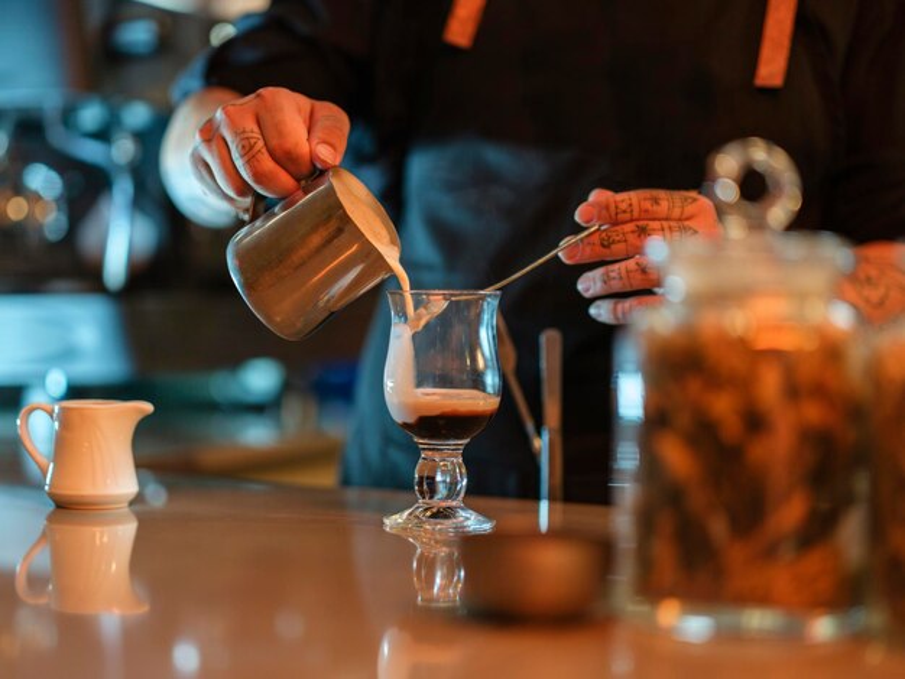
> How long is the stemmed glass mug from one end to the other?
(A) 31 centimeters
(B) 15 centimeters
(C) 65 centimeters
(B)
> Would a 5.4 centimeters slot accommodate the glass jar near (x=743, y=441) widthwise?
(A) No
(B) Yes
(A)
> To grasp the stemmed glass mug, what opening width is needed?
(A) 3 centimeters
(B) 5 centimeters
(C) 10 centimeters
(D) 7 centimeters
(D)
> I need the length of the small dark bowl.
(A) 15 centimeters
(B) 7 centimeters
(B)
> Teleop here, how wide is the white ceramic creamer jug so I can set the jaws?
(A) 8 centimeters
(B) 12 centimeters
(A)
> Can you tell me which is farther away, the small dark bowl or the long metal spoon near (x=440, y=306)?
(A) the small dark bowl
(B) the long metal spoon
(B)
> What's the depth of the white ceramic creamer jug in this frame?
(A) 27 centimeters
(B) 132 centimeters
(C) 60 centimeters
(B)
